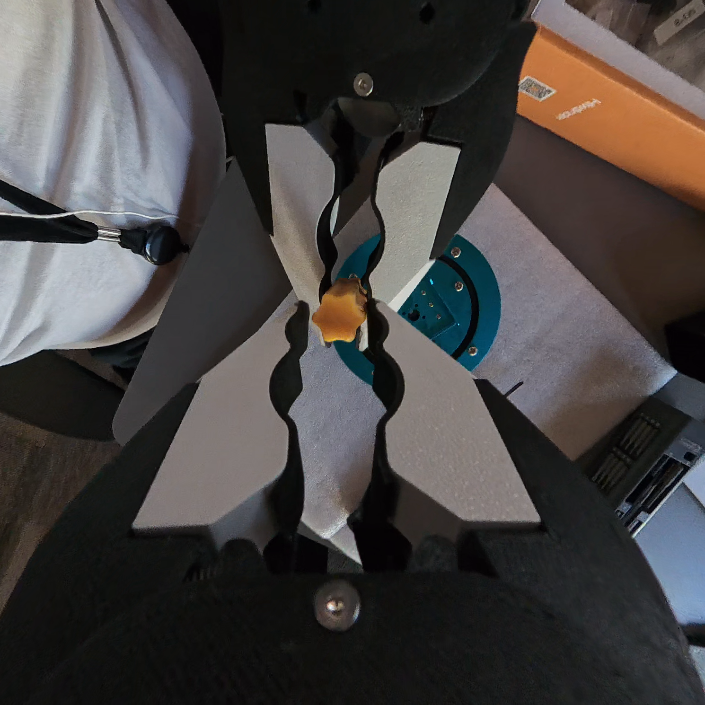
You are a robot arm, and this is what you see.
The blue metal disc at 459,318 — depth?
10.6 inches
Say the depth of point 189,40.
11.2 inches
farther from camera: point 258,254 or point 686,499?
point 686,499
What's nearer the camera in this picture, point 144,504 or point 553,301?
point 144,504
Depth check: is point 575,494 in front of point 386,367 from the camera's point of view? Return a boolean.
true
